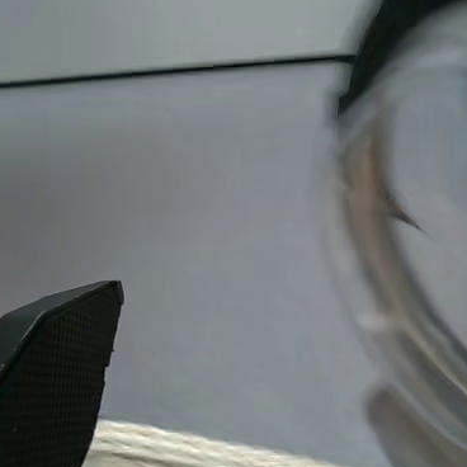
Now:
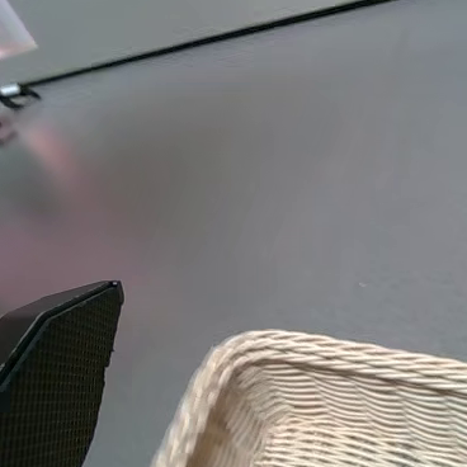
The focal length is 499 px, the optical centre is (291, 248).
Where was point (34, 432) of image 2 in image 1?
on the gripper
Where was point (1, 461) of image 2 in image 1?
on the gripper
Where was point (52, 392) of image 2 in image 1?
on the gripper
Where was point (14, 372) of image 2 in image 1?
on the gripper
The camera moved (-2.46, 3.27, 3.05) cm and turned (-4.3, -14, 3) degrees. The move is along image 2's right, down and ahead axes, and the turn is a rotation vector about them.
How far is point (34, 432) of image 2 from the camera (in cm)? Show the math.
Same point in image 1: it moves with the camera, so can't triangulate
Depth ≈ 7.2 cm
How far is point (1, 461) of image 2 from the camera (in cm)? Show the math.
Same point in image 1: it moves with the camera, so can't triangulate
Depth ≈ 6.4 cm
